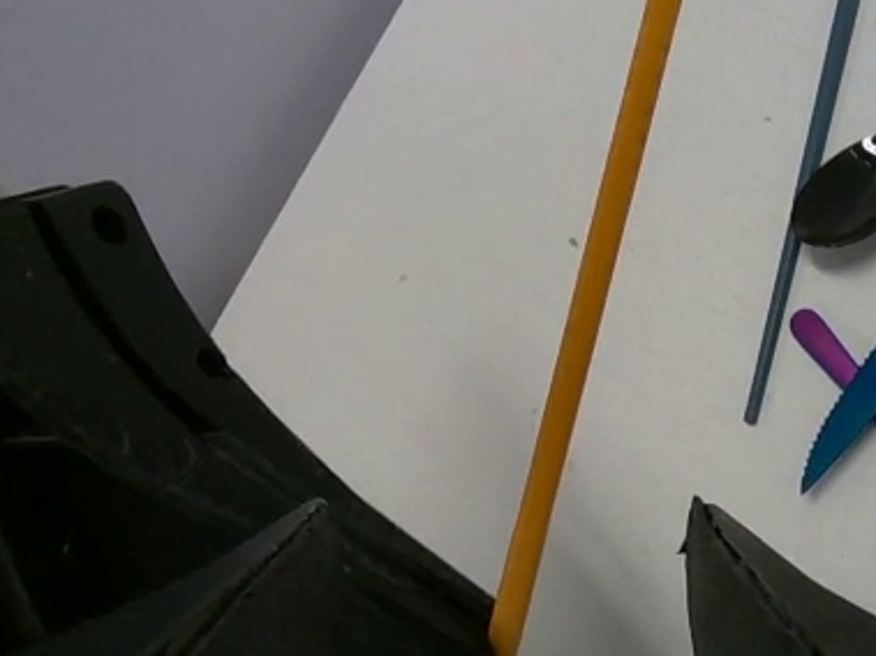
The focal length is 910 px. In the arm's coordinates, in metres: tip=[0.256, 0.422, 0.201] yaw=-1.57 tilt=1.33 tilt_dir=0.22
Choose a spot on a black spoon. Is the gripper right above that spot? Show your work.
Black spoon: pixel (865, 181)
Going straight down, the gripper lands at: (526, 529)
Offset right in the picture ~ 0.013 m
Offset up in the picture ~ 0.150 m
Picture right, in the arm's axes = (cos(yaw), sin(yaw)) = (cos(-1.57), sin(-1.57)) = (0.001, -1.000)
Picture up, in the arm's axes = (-sin(yaw), cos(yaw)) = (1.000, 0.001)
Move = offset right * picture right + offset up * picture up = 0.013 * (0.001, -1.000) + 0.150 * (1.000, 0.001) = (0.150, -0.013) m
New position = tip + move = (0.256, 0.422) + (0.150, -0.013) = (0.406, 0.409) m
Distance to move = sqrt(0.150**2 + (-0.013)**2) = 0.151 m
Lined up (within 0.02 m)? 0.151 >= 0.02, so no
